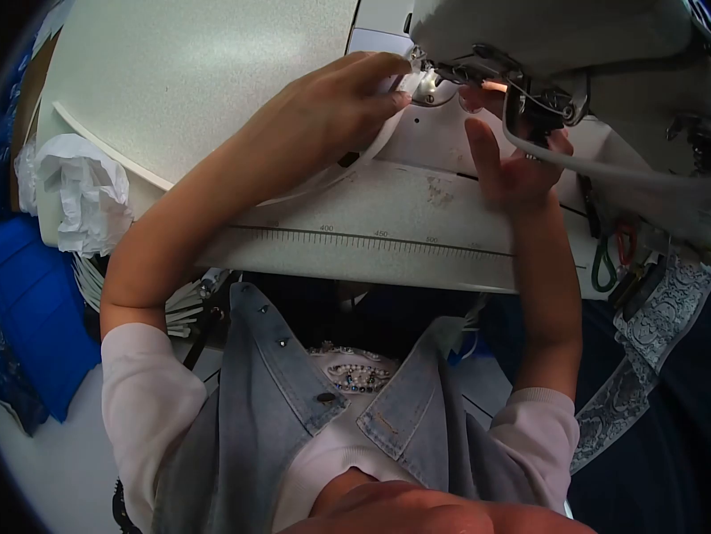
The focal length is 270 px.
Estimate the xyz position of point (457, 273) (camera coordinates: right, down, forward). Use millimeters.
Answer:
(107, 6, 274)

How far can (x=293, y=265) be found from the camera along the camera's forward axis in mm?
260

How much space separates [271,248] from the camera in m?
0.251

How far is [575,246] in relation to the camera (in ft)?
0.888

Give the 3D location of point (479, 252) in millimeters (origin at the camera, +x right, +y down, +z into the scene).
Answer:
(129, -15, 263)

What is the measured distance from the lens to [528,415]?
197 mm

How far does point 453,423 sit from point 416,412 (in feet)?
0.166

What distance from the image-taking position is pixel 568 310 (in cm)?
21.7

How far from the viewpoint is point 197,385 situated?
0.674ft

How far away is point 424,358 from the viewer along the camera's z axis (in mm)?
279

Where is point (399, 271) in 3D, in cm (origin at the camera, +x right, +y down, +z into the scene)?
(4.4, 0.5, 26.9)

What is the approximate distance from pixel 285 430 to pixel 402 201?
8.87 inches

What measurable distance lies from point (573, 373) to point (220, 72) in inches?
18.92

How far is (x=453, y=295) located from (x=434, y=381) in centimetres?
26.8

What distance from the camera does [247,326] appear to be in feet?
1.118

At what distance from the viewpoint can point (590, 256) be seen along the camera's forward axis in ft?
0.892

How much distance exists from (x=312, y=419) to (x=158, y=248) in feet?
0.633
